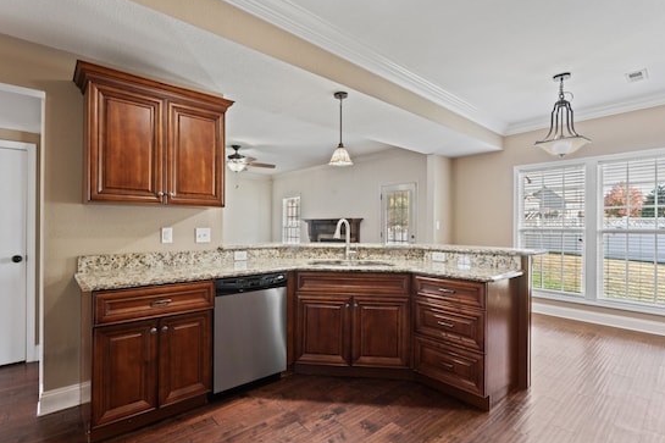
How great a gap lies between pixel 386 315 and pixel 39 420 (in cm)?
241

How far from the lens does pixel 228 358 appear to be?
93.9 inches

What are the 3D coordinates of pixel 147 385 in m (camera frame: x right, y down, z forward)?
(-1.11, 0.98, 2.03)

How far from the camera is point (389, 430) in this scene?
211 centimetres

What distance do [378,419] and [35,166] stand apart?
11.7 ft

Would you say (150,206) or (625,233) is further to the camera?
(625,233)

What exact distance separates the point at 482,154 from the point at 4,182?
584 cm

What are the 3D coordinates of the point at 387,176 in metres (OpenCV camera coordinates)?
(0.98, -0.81, 6.47)

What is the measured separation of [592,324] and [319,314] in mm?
3846

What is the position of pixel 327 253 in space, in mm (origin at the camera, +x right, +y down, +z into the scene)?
(-58, 320, 3503)

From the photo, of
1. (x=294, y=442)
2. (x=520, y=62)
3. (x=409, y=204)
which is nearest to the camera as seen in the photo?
(x=294, y=442)

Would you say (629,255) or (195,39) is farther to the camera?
(629,255)

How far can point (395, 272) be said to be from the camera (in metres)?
2.80

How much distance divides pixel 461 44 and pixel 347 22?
1000mm

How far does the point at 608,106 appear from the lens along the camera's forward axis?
4.46 metres

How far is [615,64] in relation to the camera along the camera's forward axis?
336cm

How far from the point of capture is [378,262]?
10.7ft

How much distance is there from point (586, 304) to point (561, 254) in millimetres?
686

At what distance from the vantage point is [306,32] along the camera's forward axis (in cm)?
252

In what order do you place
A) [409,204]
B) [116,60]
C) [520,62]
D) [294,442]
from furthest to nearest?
[409,204] > [520,62] > [116,60] > [294,442]

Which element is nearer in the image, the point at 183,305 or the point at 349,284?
the point at 183,305

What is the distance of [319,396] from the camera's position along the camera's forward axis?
2503 millimetres

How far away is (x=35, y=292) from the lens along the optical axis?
3.05 m
